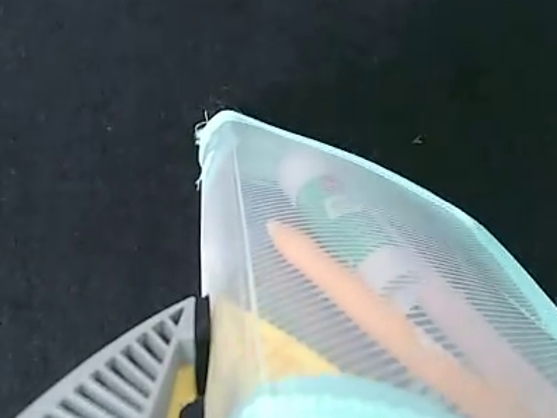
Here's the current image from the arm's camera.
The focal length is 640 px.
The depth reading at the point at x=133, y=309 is 8.5 in.
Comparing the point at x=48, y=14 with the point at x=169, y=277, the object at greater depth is the point at x=169, y=277.
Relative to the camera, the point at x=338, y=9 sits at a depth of 7.6 in.
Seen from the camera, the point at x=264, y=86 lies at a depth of 7.8 in.
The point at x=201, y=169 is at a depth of 8.1 in.
